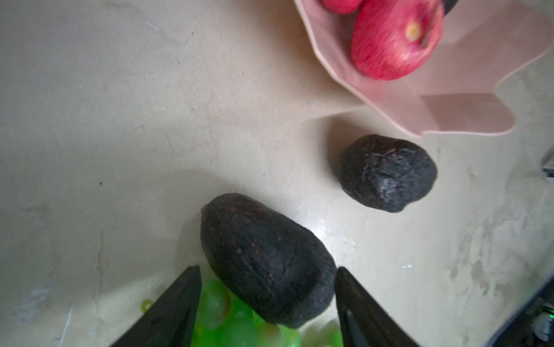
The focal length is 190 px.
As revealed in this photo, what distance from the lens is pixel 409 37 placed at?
13.9 centimetres

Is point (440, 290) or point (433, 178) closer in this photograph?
point (433, 178)

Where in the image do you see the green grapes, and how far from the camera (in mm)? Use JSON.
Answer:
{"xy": [237, 330], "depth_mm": 93}

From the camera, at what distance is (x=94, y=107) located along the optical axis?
113 millimetres

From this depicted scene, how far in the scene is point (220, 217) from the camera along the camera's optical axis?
101 mm

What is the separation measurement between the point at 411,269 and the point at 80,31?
31.8 cm

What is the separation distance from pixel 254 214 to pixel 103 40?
130mm

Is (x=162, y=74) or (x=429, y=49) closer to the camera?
(x=162, y=74)

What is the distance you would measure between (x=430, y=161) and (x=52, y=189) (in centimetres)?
24.0

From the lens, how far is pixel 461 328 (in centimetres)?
22.3

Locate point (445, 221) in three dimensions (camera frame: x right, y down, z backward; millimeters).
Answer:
(200, 56, -216)

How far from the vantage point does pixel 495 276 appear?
24.6 centimetres

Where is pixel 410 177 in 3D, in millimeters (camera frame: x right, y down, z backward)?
(96, 6, -129)

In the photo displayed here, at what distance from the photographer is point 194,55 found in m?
0.131

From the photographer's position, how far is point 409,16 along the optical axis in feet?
0.441

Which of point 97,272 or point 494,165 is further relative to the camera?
point 494,165

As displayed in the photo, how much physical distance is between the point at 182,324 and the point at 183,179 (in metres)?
0.075

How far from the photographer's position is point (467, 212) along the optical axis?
0.230m
